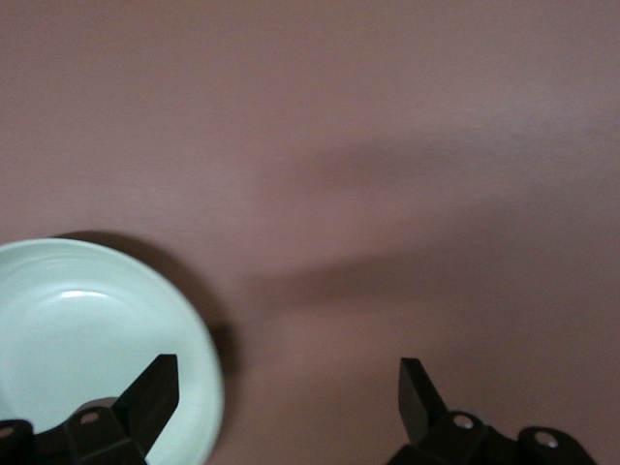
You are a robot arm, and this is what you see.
- What is the Euclidean distance from the gripper fingertips to the pale green plate at <89, 315>, in cm?
= 17
